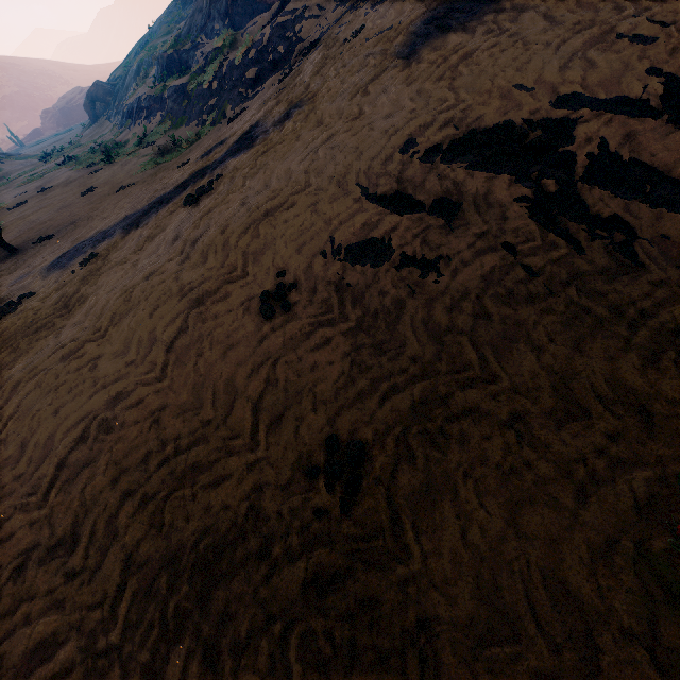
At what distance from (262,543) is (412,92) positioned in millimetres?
5291

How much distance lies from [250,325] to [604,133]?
389cm

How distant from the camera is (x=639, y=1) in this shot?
3695mm

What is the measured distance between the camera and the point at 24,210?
13734mm

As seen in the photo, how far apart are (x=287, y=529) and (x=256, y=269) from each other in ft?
8.95

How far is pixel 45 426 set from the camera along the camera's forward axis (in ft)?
11.7

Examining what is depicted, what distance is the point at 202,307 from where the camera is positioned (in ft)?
12.8

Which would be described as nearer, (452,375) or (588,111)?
(452,375)

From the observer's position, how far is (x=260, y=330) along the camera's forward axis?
3.52m

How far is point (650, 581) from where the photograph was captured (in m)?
1.69

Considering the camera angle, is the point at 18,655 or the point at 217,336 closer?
the point at 18,655

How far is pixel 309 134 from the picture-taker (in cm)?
518

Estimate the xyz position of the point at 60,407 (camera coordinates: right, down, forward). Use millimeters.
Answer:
(-3067, 739, 3725)

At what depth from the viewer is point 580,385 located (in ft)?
7.97

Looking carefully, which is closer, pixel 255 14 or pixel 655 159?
pixel 655 159

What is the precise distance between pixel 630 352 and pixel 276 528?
283cm

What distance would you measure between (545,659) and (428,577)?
594mm

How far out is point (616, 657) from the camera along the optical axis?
1551mm

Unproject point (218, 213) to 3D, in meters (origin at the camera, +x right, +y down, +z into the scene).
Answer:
(-1.79, -1.87, 5.00)

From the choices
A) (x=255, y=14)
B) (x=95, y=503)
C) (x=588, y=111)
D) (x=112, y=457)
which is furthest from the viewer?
(x=255, y=14)

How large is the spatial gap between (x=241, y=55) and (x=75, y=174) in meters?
10.4

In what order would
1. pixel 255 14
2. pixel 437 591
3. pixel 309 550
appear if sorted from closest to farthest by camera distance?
1. pixel 437 591
2. pixel 309 550
3. pixel 255 14

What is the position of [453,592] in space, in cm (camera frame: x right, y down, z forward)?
(62, 139, 187)
